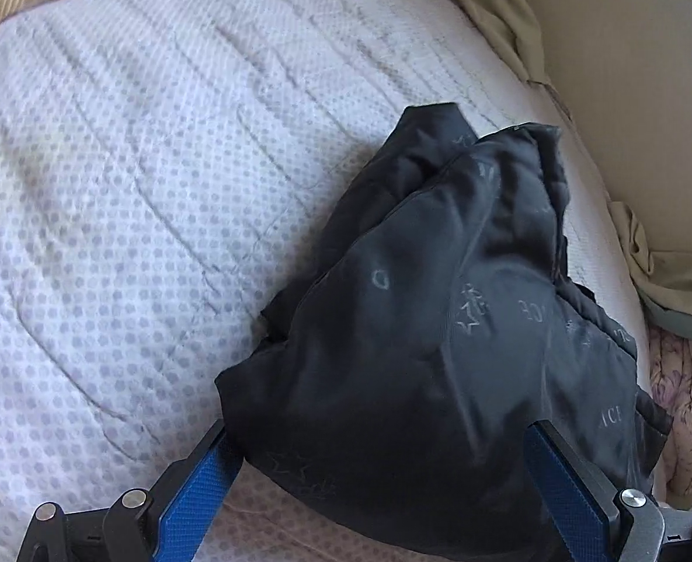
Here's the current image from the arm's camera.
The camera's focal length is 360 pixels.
**The spot at pixel (561, 73) is how far from the camera?**
Depth: 61.3 cm.

**Where in the image do you see a white quilted bed, and how far from the camera (in centimetres)?**
(100, 220), 12.1 cm

